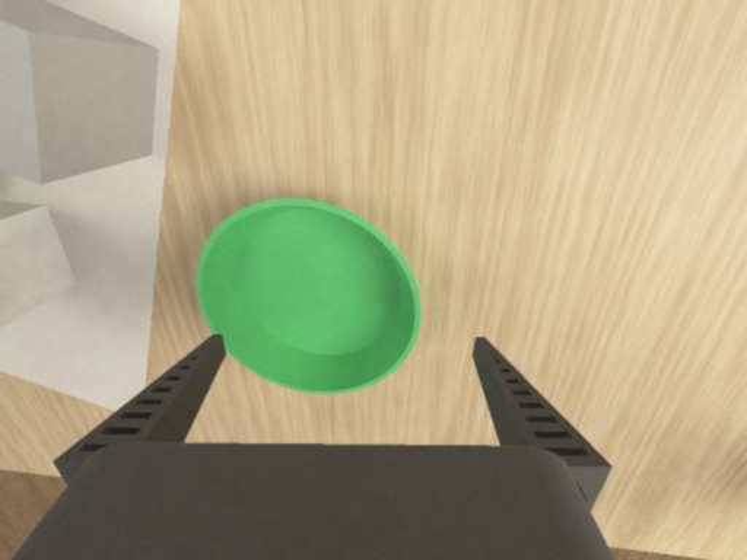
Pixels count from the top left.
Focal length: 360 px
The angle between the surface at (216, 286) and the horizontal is 69°.
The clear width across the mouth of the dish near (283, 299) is 136 millimetres.
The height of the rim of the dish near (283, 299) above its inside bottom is 27 millimetres.
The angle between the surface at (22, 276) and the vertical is 0°.
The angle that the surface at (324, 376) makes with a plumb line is 21°.
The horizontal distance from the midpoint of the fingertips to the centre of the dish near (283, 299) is 45 millimetres.
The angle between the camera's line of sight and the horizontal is 61°.
